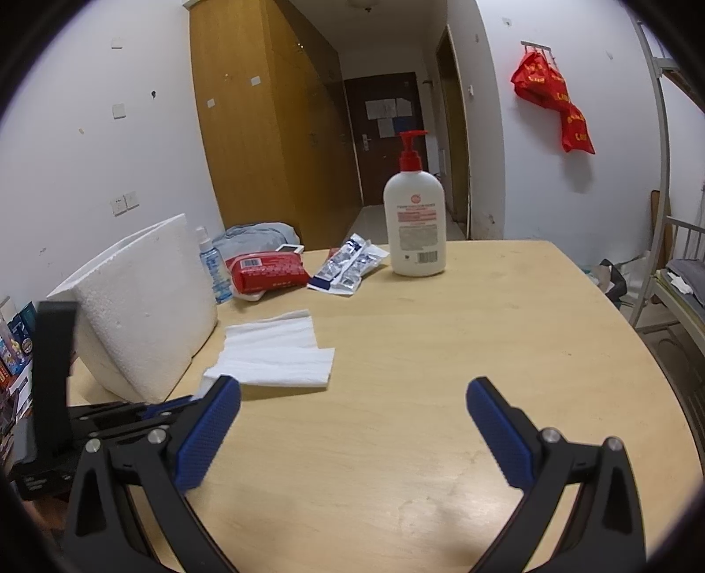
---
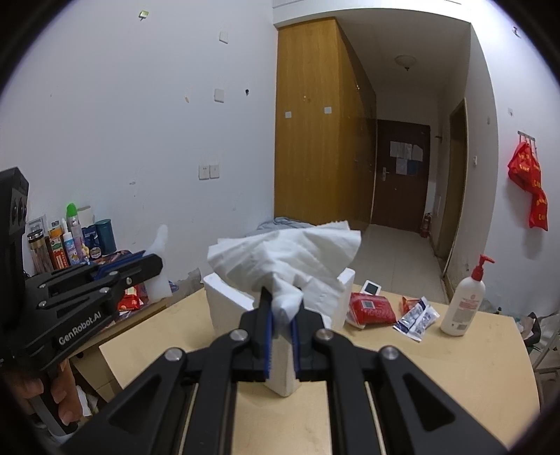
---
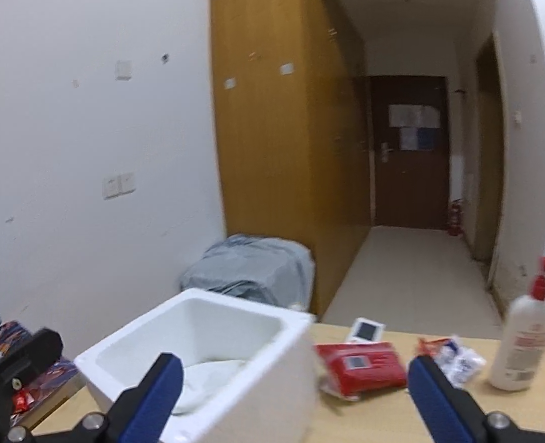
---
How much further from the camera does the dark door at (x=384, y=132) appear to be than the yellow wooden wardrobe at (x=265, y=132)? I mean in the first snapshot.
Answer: It's 198 centimetres deeper.
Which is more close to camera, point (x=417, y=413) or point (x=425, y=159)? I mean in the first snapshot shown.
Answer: Going with point (x=417, y=413).
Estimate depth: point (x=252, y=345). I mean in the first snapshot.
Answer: Its depth is about 29 centimetres.
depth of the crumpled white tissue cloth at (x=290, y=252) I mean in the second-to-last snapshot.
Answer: Roughly 13 centimetres from the viewpoint.
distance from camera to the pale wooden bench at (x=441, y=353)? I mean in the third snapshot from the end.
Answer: The depth is 25 centimetres.
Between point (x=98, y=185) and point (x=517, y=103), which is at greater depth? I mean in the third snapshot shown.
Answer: Point (x=517, y=103), I'd say.
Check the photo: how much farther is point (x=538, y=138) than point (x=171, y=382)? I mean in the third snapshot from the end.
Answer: Point (x=538, y=138) sits 77 centimetres further back.
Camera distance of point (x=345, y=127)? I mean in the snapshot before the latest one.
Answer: I'd estimate 163 centimetres.
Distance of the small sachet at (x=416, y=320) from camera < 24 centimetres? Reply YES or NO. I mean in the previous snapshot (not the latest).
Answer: NO
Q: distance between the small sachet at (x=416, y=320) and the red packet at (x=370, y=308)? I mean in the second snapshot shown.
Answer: They're about 13 centimetres apart.
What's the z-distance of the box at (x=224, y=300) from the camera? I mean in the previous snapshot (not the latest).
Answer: Close to 28 centimetres.
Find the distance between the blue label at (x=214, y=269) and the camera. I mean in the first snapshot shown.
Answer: The depth is 39 centimetres.
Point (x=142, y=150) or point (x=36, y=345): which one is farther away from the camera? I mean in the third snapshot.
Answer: The farther one is point (x=142, y=150).
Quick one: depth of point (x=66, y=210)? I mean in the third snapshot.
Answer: Maybe 97 centimetres.
